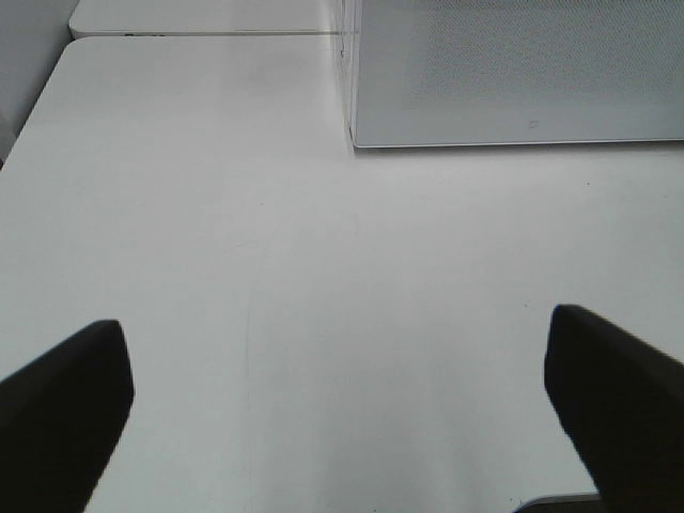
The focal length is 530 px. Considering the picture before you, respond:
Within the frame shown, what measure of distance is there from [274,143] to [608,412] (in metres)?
0.50

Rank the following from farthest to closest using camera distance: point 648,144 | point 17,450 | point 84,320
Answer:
1. point 648,144
2. point 84,320
3. point 17,450

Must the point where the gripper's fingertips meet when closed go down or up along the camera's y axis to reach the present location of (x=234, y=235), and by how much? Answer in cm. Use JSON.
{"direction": "up", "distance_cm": 2.9}

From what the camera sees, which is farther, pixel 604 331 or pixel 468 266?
pixel 468 266

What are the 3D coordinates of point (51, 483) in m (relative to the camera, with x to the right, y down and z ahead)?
(-0.049, 0.043, 0.091)

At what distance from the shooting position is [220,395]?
15.00 inches

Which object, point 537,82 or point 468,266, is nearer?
point 468,266

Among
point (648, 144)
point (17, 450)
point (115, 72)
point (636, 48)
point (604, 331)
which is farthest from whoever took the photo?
point (115, 72)

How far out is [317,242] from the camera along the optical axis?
47.8 cm

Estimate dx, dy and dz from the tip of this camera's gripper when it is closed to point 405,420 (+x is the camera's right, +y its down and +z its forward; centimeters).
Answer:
(4.6, 9.9, 24.9)

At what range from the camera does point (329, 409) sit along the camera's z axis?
14.73 inches

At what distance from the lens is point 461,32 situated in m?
0.45

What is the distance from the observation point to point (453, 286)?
445 millimetres

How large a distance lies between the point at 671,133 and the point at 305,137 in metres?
0.38

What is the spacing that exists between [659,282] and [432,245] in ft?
0.62

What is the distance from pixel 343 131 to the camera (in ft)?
1.91

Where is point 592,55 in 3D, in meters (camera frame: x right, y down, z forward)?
(0.227, -0.160, 0.478)

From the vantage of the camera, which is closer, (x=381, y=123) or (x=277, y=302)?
(x=277, y=302)

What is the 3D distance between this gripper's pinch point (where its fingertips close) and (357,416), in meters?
0.27

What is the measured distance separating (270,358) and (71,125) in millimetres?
375

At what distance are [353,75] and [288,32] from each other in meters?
0.28

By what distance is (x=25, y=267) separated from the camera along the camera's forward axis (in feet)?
1.50

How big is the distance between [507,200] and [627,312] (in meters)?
0.14

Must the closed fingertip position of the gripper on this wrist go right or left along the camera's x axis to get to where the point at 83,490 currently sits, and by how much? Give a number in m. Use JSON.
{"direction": "left", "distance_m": 0.049}

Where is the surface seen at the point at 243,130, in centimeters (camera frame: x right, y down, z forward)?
(-10.7, -11.3, 58.4)

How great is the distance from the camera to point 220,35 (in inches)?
28.31

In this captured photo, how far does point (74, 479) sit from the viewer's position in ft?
0.32
